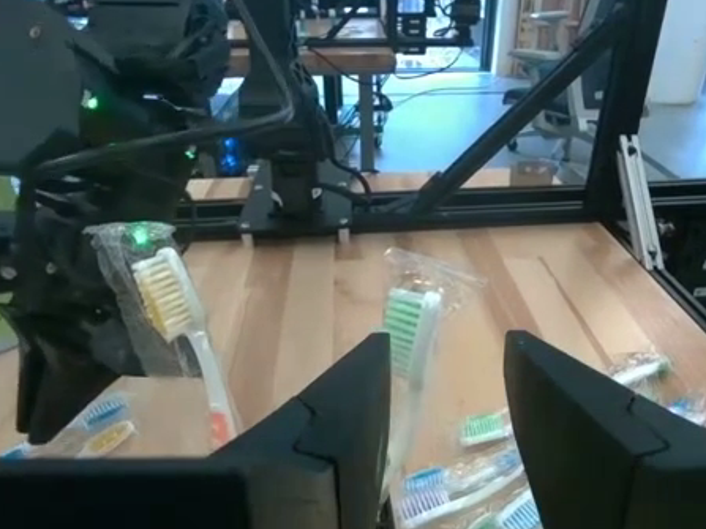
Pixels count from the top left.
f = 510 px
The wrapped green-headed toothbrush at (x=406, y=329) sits 14.9 cm from the camera.
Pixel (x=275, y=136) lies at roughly 53.0 cm from the camera.
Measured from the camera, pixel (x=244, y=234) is 57.7 cm away.
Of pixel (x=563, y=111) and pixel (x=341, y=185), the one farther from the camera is pixel (x=563, y=111).
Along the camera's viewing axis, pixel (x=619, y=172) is 55.1 cm out.
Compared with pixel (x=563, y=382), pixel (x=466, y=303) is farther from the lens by 39.0 cm.
